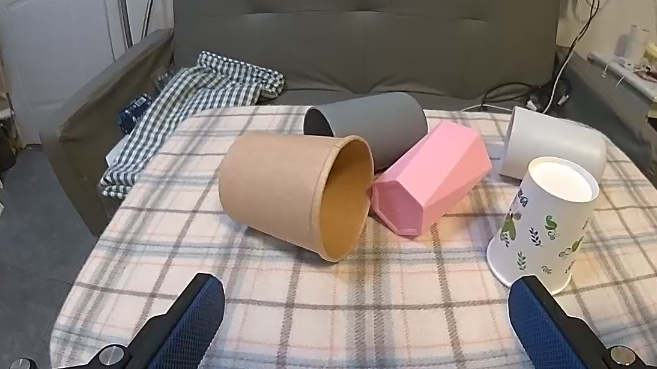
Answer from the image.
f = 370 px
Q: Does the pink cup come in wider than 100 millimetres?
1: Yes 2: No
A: 2
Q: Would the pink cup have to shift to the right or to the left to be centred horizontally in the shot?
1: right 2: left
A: 2
